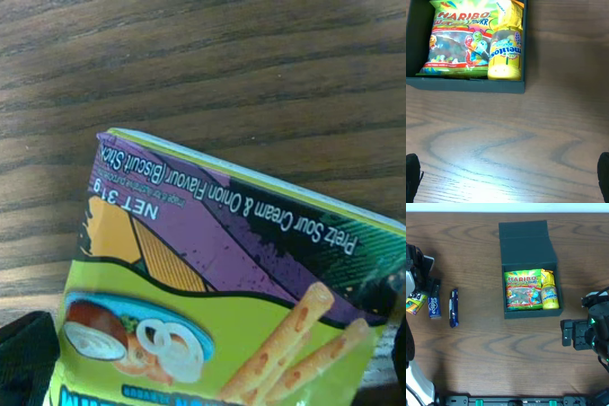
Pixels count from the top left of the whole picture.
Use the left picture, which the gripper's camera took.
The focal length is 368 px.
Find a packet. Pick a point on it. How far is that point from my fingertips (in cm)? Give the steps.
Where the fingertips would meet: pixel (218, 333), depth ~ 9.5 cm
Packet: pixel (231, 259), depth ~ 8.0 cm
Ahead = object depth - fingertip depth = 8.0 - 9.5 = -1.5 cm
Right of the fingertips ~ 0.3 cm
Down from the fingertips ~ -2.1 cm
Distance = sqrt(ahead**2 + right**2 + down**2) = sqrt((-1.5)**2 + 0.3**2 + (-2.1)**2) = 2.6 cm
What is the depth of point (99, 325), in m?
0.088
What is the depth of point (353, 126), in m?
0.100
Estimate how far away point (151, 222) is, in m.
0.082
